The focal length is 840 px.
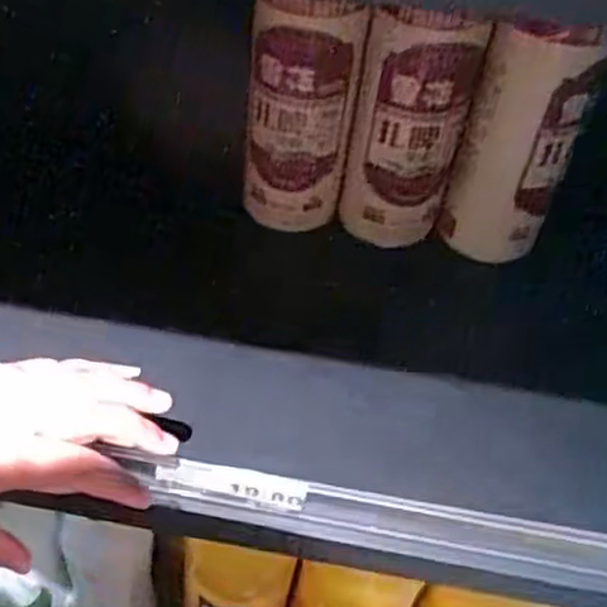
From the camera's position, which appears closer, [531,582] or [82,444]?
[82,444]

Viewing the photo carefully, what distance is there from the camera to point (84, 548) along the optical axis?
680 mm

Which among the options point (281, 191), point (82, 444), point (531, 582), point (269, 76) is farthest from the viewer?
point (281, 191)

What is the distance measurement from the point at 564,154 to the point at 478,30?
12.0 centimetres

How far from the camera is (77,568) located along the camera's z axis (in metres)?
0.707

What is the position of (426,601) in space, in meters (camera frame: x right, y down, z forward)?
(0.100, 0.247, 0.712)

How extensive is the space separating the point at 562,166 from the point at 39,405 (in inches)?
15.72

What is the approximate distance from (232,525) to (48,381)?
15.2 centimetres

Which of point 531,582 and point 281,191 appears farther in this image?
point 281,191

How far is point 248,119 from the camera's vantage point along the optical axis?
622 millimetres

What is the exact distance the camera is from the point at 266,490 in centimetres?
50.7

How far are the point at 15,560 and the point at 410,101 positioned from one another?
391 millimetres

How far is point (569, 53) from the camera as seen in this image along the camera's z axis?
0.545m

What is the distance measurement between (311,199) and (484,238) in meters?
0.137

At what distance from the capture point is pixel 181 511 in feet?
1.707

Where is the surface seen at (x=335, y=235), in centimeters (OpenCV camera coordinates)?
(2.5, -5.6, 70.5)

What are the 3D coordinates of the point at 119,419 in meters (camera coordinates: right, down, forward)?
(-0.103, 0.065, 0.458)

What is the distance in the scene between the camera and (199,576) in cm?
67.0

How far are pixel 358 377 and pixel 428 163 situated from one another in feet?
0.547

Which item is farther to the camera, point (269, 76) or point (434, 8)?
point (269, 76)

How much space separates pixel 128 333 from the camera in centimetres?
60.6

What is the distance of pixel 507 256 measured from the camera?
0.687 m

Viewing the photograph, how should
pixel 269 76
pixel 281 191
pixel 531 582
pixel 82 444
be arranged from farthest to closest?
pixel 281 191, pixel 269 76, pixel 531 582, pixel 82 444
